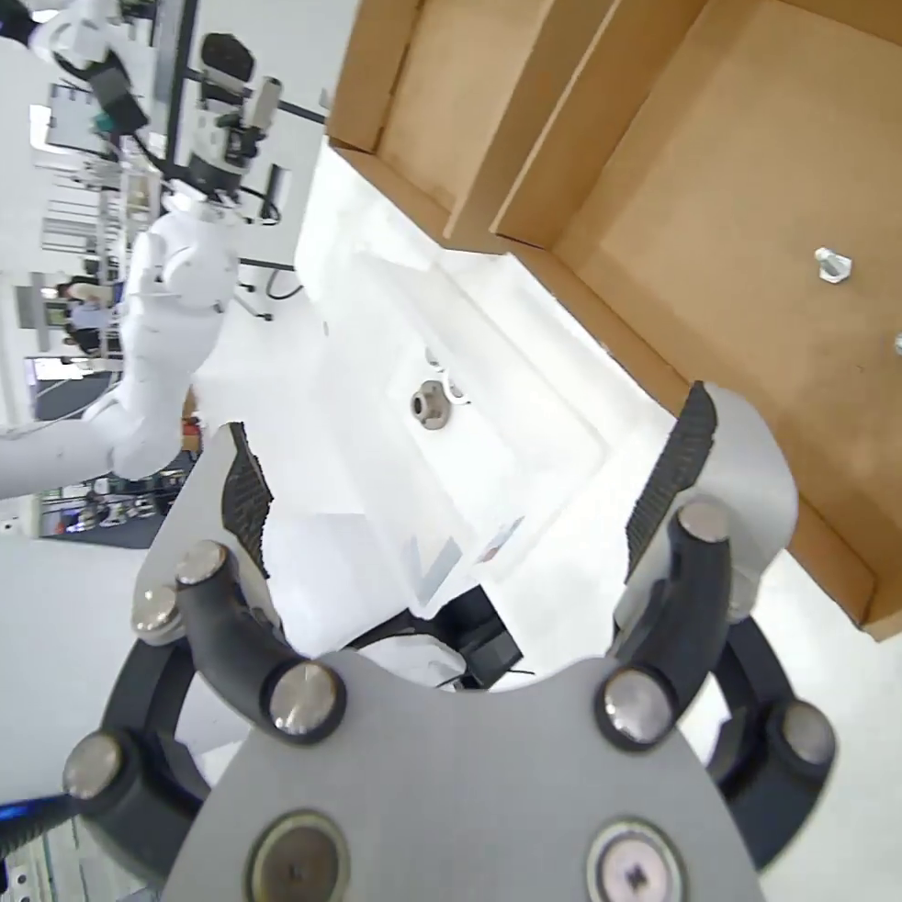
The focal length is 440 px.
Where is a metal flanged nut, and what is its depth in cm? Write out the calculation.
Position in the image: (426, 408)
Edges: (421, 383), (440, 428)
Size in pixels = √((440 − 421)² + (428 − 383)²) = 49 px
Physical size ≈ 5.4 cm
Distance = focal length × physical size ÷ size in pixels = 440 × 5.4 ÷ 49 = 48.5 cm
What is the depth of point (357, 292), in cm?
45.2
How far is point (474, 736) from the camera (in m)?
0.054
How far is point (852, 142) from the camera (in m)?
0.214
